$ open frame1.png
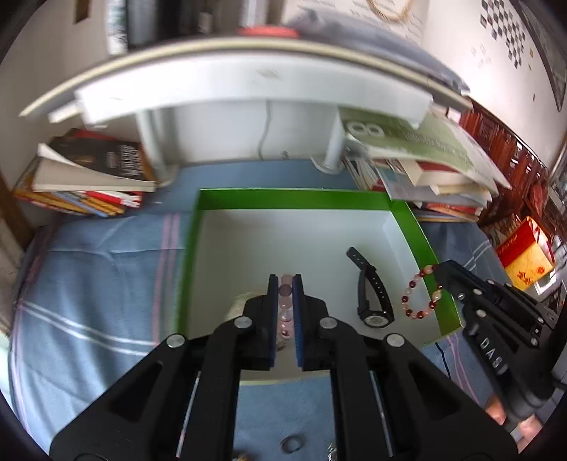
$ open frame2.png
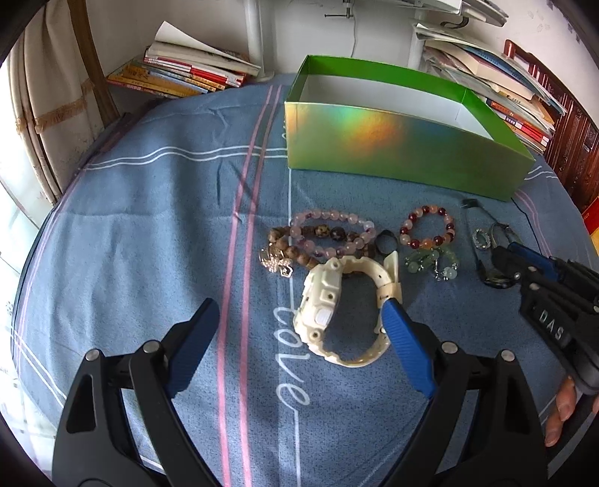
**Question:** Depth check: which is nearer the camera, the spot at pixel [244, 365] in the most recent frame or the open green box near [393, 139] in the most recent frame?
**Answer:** spot at pixel [244, 365] in the most recent frame

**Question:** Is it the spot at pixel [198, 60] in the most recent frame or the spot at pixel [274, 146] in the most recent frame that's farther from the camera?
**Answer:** spot at pixel [198, 60] in the most recent frame

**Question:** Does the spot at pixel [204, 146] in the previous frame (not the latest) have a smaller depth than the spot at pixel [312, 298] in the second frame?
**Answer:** No.

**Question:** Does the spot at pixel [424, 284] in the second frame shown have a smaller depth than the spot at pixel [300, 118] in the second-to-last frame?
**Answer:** Yes.

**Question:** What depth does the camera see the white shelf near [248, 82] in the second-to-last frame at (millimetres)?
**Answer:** 100

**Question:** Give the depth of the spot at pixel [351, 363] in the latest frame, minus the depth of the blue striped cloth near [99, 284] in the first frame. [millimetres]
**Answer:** -97

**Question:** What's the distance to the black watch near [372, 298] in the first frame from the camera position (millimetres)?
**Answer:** 244

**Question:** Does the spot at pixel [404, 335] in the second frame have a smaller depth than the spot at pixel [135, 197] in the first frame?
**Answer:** Yes.

